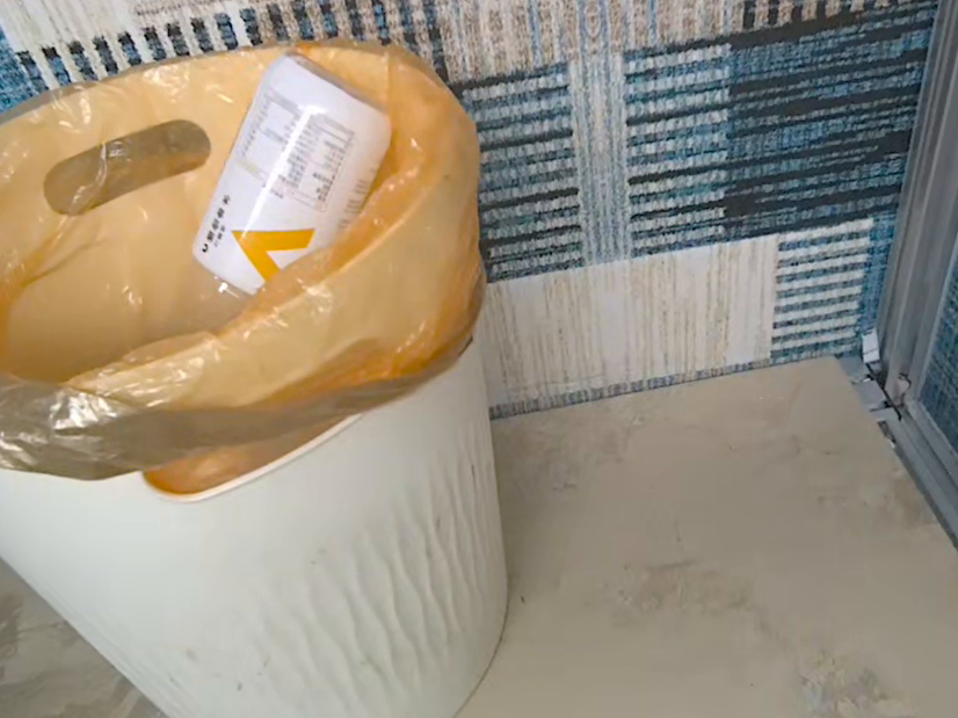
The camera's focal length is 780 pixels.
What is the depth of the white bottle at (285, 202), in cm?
34.6
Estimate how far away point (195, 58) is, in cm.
42.0
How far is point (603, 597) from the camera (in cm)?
49.9
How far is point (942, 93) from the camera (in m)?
0.494
